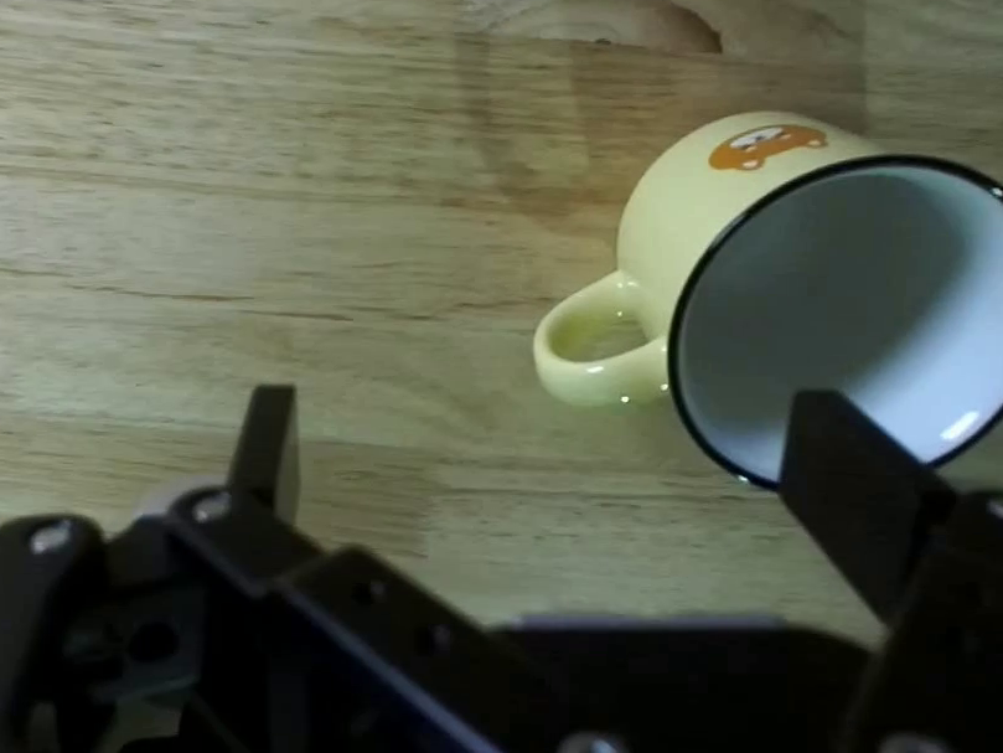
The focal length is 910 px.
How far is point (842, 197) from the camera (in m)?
0.28
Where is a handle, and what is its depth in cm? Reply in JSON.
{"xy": [621, 378], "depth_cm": 25.1}
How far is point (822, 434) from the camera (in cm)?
14.8
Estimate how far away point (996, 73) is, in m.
0.29
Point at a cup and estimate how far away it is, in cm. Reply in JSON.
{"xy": [836, 264], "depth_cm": 28.9}
